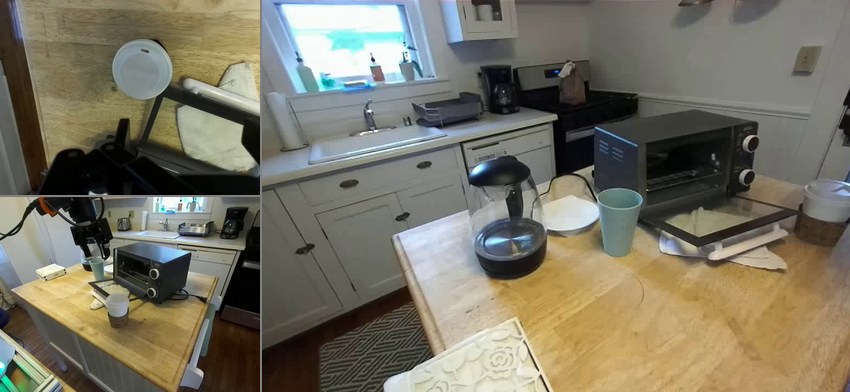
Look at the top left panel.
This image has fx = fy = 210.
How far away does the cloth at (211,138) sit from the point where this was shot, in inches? 16.7 inches.
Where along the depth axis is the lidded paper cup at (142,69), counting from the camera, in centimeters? 30.3 centimeters.
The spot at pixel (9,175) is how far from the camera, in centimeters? 201.9 centimeters.
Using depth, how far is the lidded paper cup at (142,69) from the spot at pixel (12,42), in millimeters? 1684 millimeters.
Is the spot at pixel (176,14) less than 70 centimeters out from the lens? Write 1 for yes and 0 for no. 1
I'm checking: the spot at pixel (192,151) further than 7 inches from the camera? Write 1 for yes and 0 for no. 1
